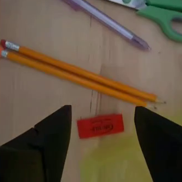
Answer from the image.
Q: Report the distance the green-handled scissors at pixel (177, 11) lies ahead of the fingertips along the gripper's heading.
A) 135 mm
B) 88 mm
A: A
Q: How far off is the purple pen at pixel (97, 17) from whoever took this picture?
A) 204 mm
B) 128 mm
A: A
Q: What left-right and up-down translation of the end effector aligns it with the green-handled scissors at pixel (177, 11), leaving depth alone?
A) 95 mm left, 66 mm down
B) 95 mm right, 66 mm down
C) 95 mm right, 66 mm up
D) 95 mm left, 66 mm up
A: C
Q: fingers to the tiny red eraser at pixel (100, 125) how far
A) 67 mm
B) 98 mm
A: B
